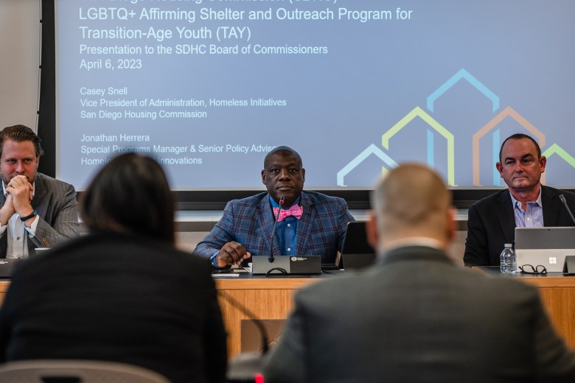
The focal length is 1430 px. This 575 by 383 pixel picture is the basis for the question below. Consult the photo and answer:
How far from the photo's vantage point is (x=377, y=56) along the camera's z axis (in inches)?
362

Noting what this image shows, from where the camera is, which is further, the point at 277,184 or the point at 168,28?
the point at 168,28

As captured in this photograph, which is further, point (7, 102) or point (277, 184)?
point (7, 102)

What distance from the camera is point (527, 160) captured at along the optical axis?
744 cm

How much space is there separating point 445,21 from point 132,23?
2.01m

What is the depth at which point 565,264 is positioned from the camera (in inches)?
241

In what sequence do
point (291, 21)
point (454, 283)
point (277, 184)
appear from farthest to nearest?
point (291, 21) → point (277, 184) → point (454, 283)

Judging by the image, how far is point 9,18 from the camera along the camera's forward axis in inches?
364

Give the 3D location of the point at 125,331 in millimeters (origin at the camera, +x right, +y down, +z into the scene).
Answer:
(-316, 274, 2785)

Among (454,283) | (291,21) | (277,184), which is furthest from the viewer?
(291,21)

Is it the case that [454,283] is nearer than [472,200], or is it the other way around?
[454,283]

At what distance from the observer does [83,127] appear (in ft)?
30.0

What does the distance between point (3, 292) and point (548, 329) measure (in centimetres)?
356

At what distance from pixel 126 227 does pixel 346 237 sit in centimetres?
343

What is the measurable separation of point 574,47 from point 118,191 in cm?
666

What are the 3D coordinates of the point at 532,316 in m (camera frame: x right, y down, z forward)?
(0.44, 0.22, 2.54)

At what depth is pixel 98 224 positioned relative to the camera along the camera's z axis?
3.03m

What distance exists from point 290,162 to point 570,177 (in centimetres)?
247

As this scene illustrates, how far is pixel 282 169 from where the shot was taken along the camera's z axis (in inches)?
297

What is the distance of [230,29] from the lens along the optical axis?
9.16 meters

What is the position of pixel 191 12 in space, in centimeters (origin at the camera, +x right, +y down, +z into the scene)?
(-62, -115, 912)

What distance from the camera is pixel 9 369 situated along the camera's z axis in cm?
248

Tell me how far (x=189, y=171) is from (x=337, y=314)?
267 inches
